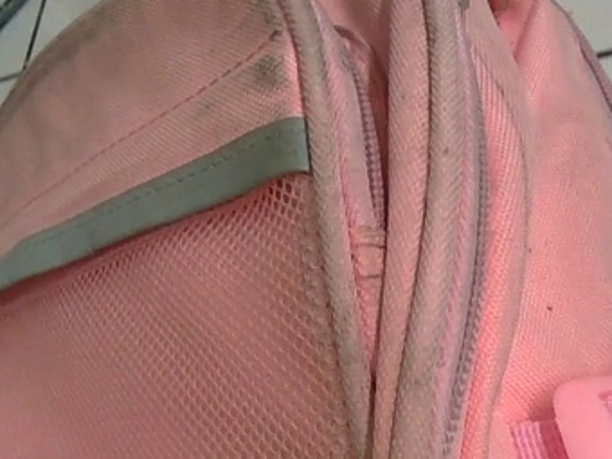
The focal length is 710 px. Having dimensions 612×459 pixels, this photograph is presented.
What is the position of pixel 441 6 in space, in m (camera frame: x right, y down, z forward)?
(0.023, -0.038, 0.122)

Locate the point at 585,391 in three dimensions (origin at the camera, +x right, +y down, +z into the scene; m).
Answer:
(0.047, 0.027, 0.114)

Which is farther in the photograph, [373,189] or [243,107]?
[243,107]

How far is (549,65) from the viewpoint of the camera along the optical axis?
0.155 meters

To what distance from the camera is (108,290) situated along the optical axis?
156 mm

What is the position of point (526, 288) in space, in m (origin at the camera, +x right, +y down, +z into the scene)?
(0.039, 0.010, 0.121)

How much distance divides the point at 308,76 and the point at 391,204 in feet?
0.100

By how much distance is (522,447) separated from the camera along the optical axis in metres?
0.108

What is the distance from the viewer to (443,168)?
0.105 metres

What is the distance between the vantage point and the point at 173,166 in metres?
0.145

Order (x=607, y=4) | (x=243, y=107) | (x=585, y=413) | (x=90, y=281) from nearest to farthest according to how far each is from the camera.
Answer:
1. (x=585, y=413)
2. (x=243, y=107)
3. (x=90, y=281)
4. (x=607, y=4)

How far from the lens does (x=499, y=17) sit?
0.534 ft

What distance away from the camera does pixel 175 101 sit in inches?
6.04

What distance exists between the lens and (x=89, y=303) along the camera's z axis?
161mm

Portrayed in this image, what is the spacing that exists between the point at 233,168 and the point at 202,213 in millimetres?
11

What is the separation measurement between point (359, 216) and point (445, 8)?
0.134ft

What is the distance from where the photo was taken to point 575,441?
10.8 centimetres

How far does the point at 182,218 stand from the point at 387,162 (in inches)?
1.74

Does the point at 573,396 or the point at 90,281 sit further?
the point at 90,281

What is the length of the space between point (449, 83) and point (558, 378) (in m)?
0.053

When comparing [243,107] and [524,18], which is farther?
[524,18]

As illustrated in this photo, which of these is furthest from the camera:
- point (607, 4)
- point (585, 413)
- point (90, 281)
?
point (607, 4)
